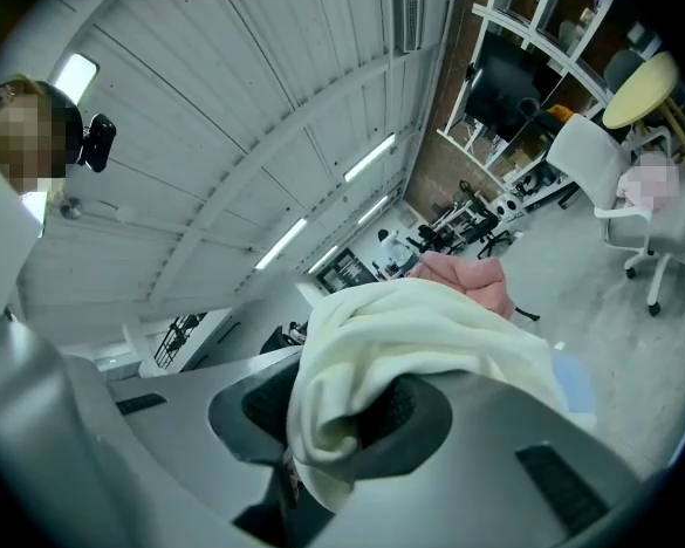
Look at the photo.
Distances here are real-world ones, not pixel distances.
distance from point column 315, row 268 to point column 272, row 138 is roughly four hundred two centimetres
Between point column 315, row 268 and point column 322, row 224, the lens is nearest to point column 322, row 224.
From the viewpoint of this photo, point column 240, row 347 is four hundred fifty-three centimetres away.
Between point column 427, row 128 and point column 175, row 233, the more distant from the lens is point column 427, row 128.
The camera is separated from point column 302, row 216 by three hundred forty-five centimetres.
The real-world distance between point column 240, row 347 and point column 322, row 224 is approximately four hundred eighteen centimetres.
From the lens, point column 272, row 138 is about one hundred fifty-three centimetres away.
